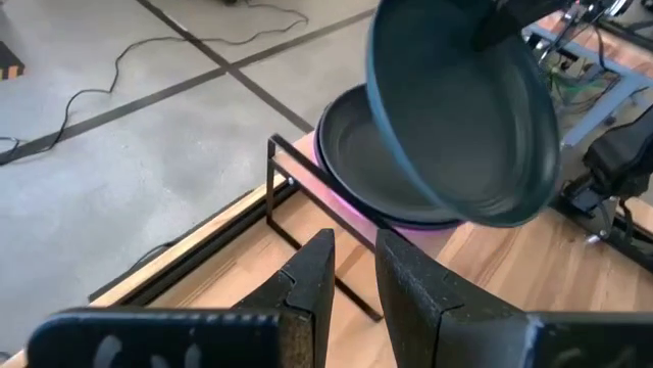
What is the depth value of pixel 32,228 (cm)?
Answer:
It's 125.6 centimetres away.
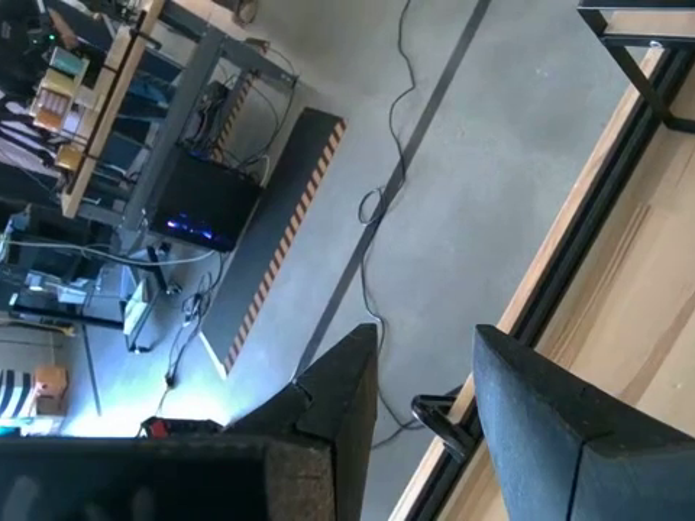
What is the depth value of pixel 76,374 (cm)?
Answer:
It's 478.9 centimetres away.
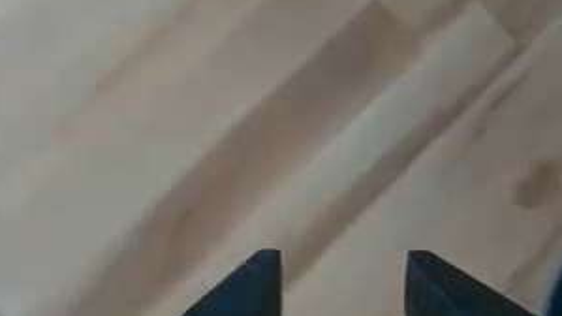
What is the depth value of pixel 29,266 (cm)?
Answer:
It's 32.6 centimetres away.
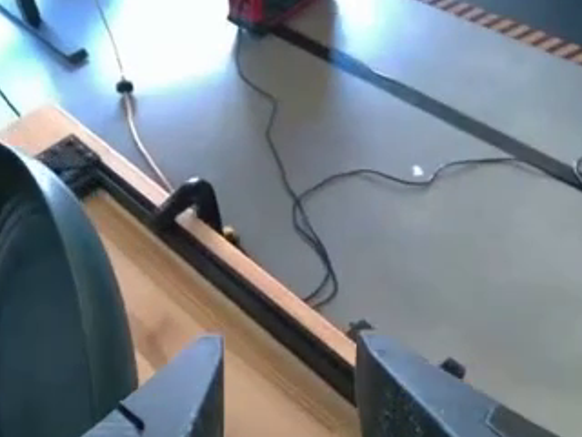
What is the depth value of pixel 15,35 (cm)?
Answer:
It's 252.3 centimetres away.
